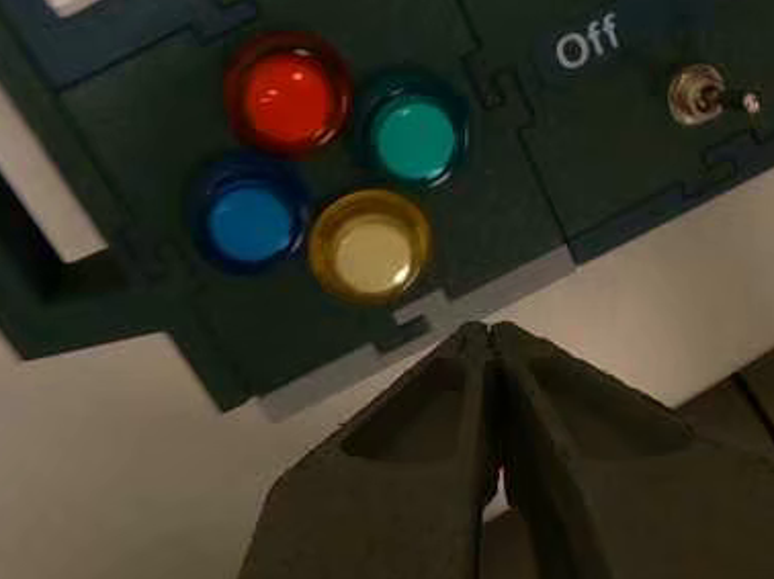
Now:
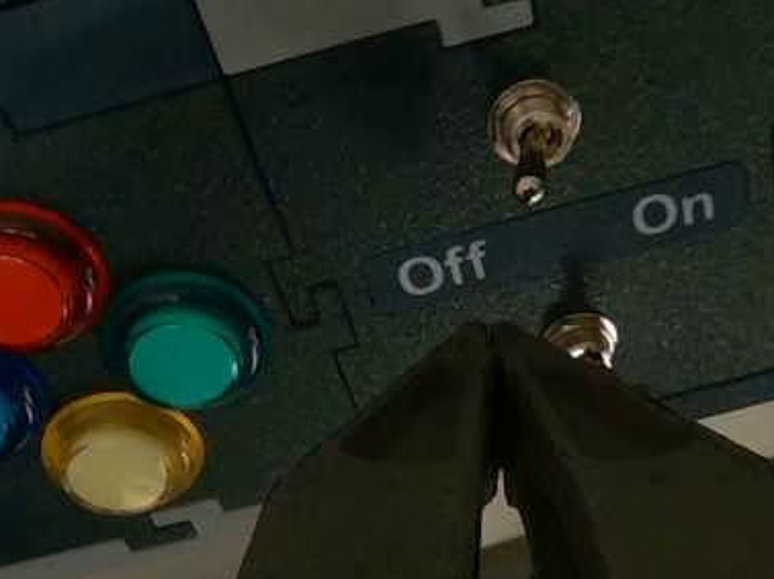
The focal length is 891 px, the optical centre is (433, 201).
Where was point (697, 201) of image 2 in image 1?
out of view
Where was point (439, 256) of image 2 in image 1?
[583, 32]
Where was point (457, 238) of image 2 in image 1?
[593, 14]
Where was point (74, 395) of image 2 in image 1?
[332, 198]
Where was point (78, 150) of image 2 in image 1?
out of view
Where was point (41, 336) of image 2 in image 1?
[315, 130]
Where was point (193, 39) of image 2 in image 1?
out of view
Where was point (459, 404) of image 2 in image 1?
on the gripper
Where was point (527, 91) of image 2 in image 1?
out of view
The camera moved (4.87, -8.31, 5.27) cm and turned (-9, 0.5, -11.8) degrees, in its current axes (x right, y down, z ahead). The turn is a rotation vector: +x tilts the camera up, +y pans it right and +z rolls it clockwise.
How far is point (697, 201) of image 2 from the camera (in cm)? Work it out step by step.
Match in image 1: out of view, so can't triangulate
Estimated depth ~ 17.3 cm
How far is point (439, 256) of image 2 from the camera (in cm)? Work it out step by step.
Match in image 1: (583, 32)
Lens distortion: small
With the camera's turn undone = (583, 32) rotated by (9, -0.5, 11.8) degrees = (628, -82)
Shift in y = -82 - 256 = -338 px
Pixels from centre = -82 - 201 = -283 px
Depth = (focal length * move down - pixels from centre * move ahead) / shift = (891 * (-8.31) - (-283) * 5.27) / (-338) = (-7404.21 - (-1491.41)) / (-338) = -5912.8 / (-338) = 17.5 cm
